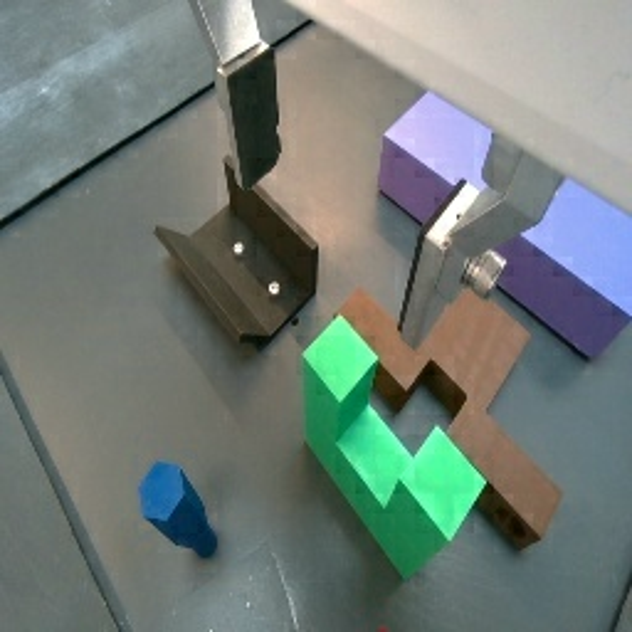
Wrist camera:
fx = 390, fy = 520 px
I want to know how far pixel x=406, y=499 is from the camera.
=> roughly 19 cm
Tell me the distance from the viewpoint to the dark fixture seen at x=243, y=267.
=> roughly 36 cm
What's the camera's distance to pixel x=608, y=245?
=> roughly 31 cm
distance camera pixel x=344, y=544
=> roughly 26 cm
